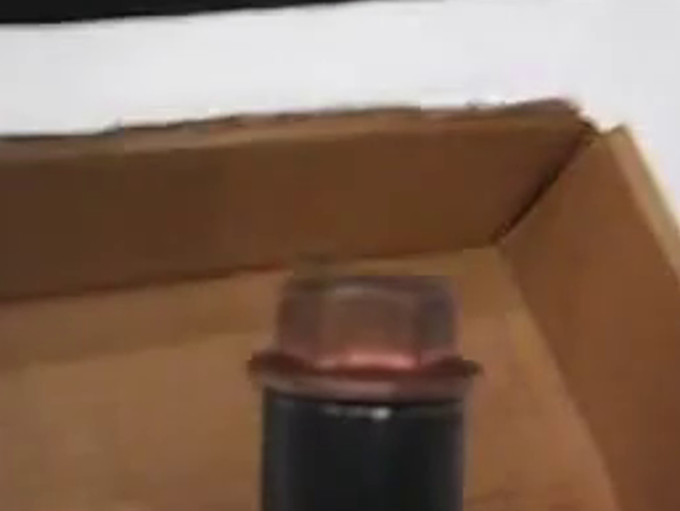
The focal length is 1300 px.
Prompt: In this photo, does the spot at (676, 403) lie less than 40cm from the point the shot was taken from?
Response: Yes.

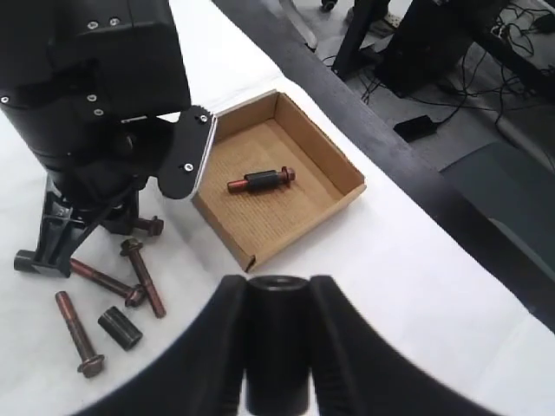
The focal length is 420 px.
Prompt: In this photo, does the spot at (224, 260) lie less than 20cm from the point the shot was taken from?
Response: No.

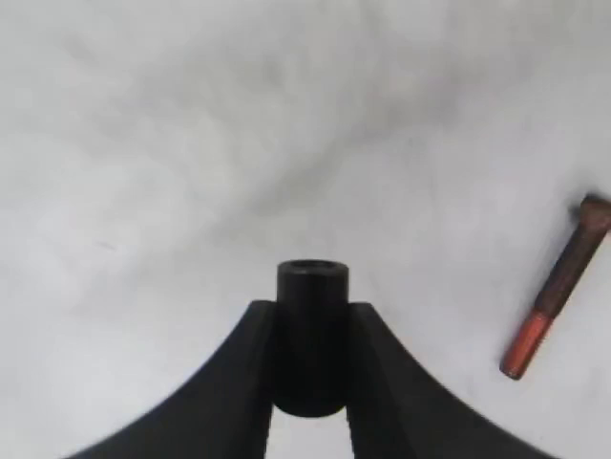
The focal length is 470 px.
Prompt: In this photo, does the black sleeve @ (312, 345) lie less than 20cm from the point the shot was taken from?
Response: Yes.

